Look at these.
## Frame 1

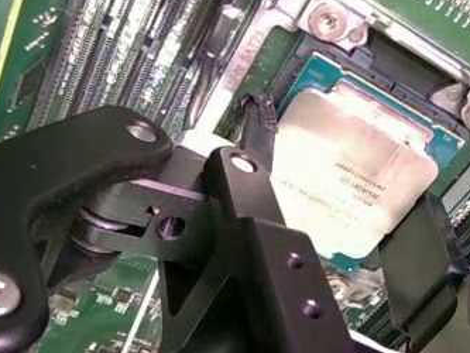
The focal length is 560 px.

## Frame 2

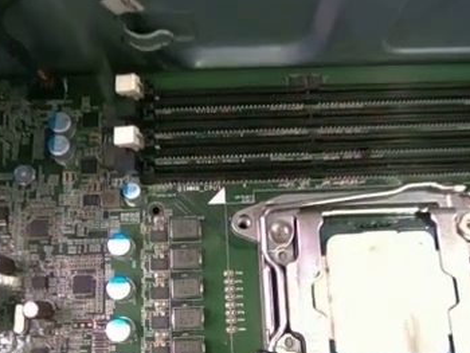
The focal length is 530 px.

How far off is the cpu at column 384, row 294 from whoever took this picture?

18.6 centimetres

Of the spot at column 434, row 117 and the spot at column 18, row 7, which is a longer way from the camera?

the spot at column 434, row 117

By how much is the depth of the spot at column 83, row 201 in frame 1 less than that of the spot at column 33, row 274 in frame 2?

9.3 centimetres

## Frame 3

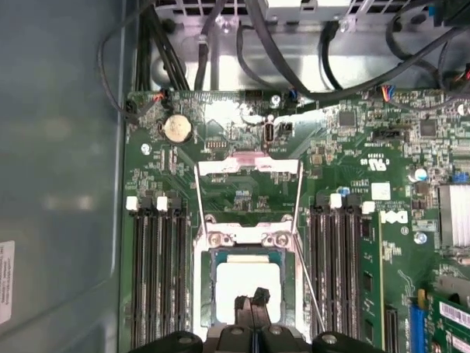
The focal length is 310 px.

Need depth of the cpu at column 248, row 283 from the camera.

20.6 centimetres

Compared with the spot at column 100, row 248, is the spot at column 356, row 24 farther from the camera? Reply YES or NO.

YES

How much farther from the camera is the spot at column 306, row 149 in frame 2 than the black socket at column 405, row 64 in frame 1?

6.7 centimetres

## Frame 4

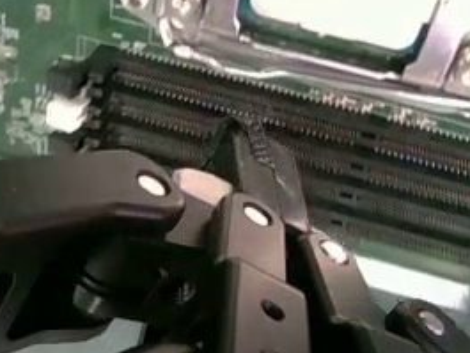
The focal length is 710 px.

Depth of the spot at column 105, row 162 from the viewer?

11.5 centimetres

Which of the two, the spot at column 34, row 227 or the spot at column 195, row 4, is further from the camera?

the spot at column 195, row 4

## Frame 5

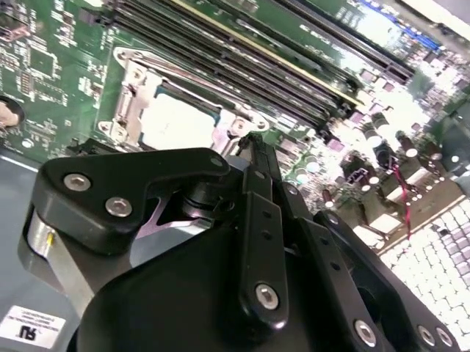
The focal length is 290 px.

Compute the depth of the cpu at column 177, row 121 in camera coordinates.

18.8 centimetres

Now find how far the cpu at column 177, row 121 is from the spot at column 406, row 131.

14.7 centimetres

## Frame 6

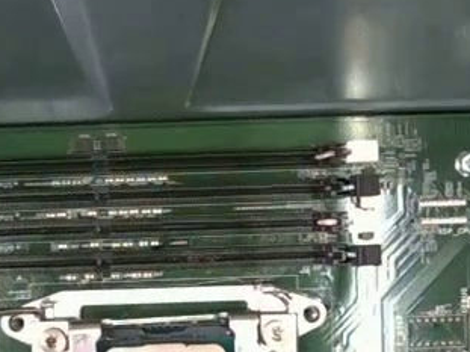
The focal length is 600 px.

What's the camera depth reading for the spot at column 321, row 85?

16.7 centimetres

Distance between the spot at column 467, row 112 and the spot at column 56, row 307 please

14.7 centimetres

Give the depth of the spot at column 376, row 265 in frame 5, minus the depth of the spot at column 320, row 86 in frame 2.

-10.8 centimetres

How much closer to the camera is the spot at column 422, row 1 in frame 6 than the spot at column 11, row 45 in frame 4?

8.6 centimetres

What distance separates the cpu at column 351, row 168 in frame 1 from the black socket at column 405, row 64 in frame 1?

3.0 centimetres

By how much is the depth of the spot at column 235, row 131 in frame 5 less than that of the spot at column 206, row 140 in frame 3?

3.3 centimetres

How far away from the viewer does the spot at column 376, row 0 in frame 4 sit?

15.8 centimetres

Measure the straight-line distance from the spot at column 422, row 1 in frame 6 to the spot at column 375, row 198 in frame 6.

8.5 centimetres

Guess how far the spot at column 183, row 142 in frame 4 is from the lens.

19.8 centimetres

